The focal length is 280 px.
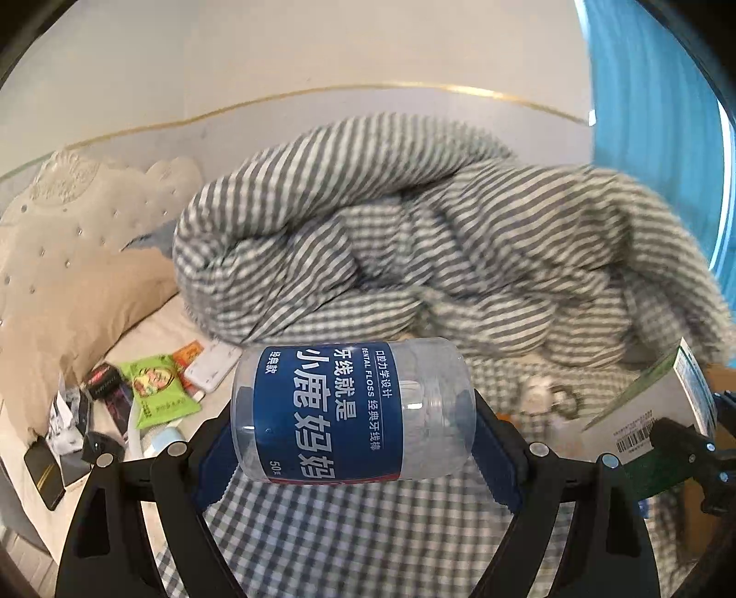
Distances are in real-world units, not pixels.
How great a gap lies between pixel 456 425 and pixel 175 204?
147.0 cm

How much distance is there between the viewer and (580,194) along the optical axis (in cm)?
27.7

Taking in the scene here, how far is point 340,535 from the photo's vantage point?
0.760 feet

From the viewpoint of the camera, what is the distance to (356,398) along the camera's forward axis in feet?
0.289

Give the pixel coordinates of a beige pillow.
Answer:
[100,303]

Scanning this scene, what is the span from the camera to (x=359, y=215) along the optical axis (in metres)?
0.416

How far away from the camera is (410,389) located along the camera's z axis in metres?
0.091

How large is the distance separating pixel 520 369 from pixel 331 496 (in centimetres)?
34.9

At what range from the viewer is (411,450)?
86 mm

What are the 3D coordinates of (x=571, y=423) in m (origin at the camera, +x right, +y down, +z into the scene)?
(0.322, 0.164, 0.315)

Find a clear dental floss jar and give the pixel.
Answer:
[354,410]

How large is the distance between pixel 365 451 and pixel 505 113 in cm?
132.8

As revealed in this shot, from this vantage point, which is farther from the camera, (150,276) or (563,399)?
(150,276)

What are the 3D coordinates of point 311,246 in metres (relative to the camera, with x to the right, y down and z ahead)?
(-0.071, -0.106, 0.426)

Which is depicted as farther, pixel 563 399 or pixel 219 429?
pixel 563 399

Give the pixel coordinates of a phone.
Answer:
(44, 474)

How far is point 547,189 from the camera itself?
0.303 m

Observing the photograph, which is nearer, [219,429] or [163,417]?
[219,429]

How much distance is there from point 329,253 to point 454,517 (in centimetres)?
40.1

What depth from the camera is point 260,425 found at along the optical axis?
0.271ft
